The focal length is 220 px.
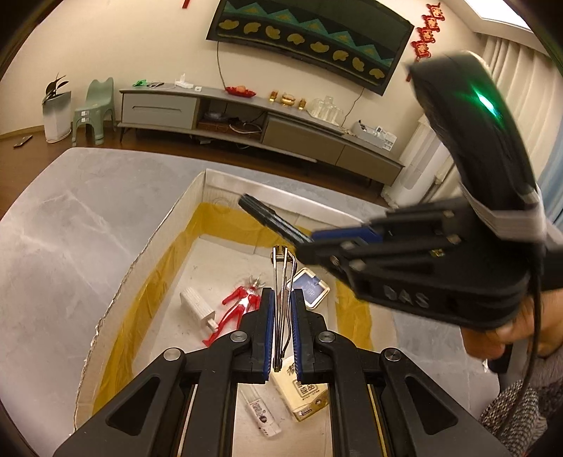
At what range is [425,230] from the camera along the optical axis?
0.397 feet

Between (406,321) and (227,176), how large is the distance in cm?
38.1

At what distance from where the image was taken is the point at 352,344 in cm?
7.3

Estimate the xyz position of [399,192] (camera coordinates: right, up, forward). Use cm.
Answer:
(104.1, 40.4, 167.5)

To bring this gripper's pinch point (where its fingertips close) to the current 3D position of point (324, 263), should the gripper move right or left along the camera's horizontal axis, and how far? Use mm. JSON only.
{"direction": "right", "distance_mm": 28}

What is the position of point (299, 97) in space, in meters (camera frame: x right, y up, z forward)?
(0.143, 1.106, 1.432)

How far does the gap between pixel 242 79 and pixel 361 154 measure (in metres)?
1.068

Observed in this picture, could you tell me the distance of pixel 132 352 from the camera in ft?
0.454

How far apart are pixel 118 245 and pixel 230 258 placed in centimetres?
17.8

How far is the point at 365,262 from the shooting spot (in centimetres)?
10.4

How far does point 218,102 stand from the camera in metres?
1.394

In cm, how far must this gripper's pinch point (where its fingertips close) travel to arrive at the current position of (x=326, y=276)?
22.1

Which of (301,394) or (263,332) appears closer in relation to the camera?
(263,332)

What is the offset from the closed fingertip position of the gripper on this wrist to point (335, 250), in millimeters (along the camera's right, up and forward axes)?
(34, 28, 2)

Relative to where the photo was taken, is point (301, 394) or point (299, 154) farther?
point (299, 154)

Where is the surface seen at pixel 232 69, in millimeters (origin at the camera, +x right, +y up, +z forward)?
(-365, 1259, 1211)

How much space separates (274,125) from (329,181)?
0.638m

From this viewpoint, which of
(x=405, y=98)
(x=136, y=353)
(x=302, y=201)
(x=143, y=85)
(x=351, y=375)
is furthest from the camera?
(x=405, y=98)

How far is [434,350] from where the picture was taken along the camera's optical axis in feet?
0.976

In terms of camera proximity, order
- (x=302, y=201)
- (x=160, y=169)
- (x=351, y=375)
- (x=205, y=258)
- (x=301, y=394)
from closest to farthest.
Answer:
(x=351, y=375), (x=301, y=394), (x=302, y=201), (x=205, y=258), (x=160, y=169)

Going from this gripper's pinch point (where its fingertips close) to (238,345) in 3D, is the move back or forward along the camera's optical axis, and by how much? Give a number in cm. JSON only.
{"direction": "back", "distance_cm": 5.8}

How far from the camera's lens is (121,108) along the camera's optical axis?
3.317ft

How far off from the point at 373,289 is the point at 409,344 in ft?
1.045

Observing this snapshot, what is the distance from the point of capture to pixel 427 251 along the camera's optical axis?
0.086 meters

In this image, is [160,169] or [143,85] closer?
[160,169]

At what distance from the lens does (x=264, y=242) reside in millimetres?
310

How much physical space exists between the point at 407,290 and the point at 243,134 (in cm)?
152.5
